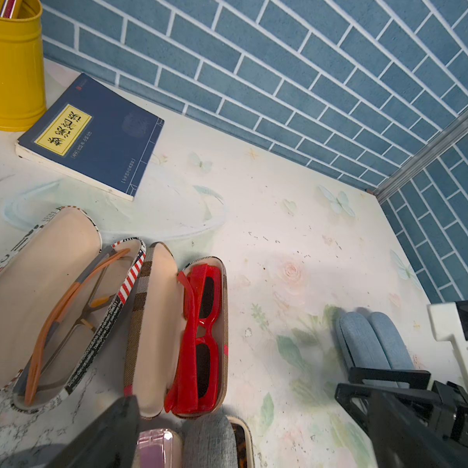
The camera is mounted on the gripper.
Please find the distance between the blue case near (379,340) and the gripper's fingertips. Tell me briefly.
roughly 39.8 cm

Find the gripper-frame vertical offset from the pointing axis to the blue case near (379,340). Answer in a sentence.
Move the gripper 22.6 cm down.

